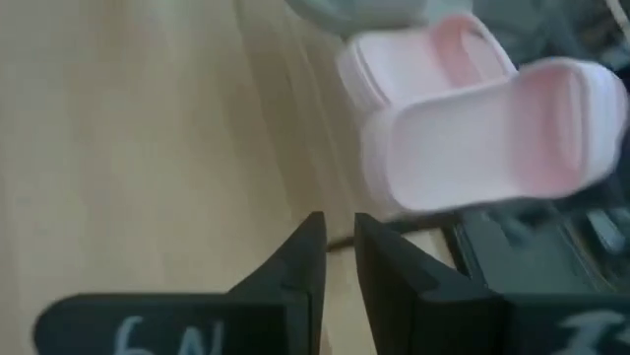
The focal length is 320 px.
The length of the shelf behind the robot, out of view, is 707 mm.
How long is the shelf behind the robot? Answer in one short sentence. The shelf is 707 mm long.
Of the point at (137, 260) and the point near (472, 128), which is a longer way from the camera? The point at (137, 260)
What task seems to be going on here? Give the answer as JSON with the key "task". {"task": "possibly moving the gripper near a dark rack that holds pale pink items; the exact task is unclear"}
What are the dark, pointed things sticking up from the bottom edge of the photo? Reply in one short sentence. They are the fingers of the gripper.
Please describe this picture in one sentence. A blurry wrist-camera view shows dark gripper fingers over a pale wooden-looking surface, with two pale pink, rounded objects and some dark items at the upper right.
